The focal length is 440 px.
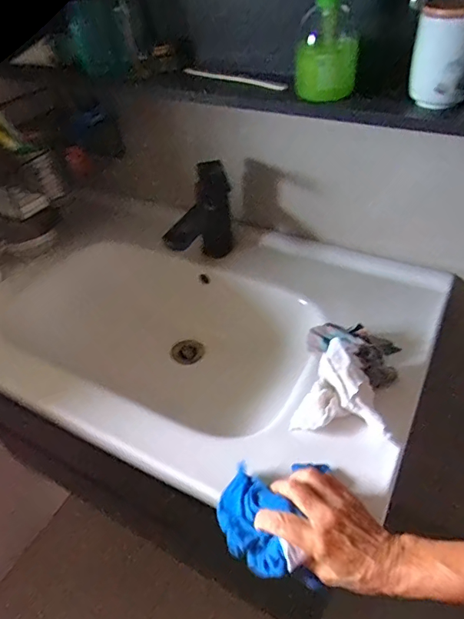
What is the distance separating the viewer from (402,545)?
1.342 feet

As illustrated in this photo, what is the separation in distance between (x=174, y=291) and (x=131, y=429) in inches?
12.95

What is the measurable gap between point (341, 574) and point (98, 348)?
0.59 m

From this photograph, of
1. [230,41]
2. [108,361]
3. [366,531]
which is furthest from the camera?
[108,361]

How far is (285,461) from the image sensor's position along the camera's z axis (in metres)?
0.56

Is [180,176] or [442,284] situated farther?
[180,176]

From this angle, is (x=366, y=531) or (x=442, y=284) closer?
(x=366, y=531)

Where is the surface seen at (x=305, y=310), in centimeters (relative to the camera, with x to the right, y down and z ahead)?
(12.1, 0.1, 73.2)

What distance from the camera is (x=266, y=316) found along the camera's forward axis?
777 mm

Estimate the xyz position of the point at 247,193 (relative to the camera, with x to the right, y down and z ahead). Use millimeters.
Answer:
(28, -209, 789)

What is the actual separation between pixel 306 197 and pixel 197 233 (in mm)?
204

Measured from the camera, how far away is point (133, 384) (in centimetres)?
84.7

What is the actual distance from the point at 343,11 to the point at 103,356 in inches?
26.25

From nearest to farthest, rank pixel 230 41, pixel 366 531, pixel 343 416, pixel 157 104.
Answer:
1. pixel 366 531
2. pixel 343 416
3. pixel 230 41
4. pixel 157 104

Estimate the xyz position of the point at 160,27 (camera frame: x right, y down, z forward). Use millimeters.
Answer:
(-113, -442, 680)

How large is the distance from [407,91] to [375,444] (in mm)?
421

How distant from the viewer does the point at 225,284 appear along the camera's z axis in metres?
0.80

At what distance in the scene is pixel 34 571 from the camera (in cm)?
83.9

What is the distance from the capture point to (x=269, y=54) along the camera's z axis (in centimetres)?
61.0

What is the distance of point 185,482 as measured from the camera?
1.699 feet

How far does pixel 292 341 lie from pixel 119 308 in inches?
13.15

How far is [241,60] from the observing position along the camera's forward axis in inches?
25.62

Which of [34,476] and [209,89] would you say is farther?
[34,476]
